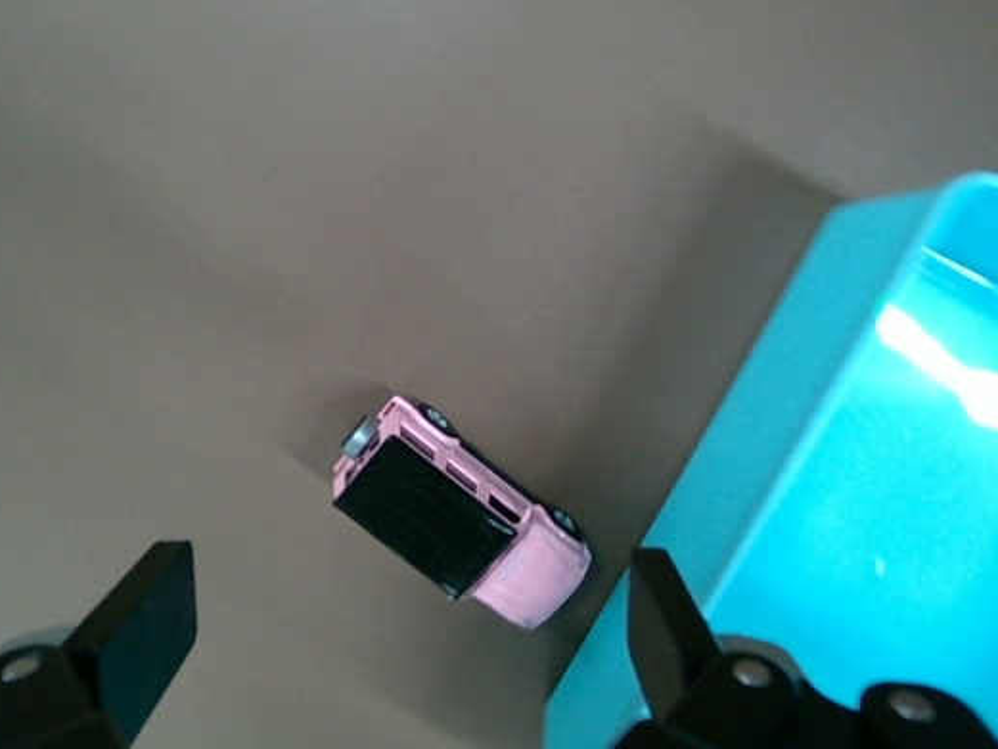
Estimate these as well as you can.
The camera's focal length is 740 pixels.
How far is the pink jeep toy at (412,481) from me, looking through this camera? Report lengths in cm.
31.5
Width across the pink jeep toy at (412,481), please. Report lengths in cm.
5.6
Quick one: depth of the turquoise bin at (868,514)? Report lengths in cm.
34.9
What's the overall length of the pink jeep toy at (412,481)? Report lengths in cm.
12.3
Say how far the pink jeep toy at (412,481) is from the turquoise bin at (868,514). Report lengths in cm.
21.8
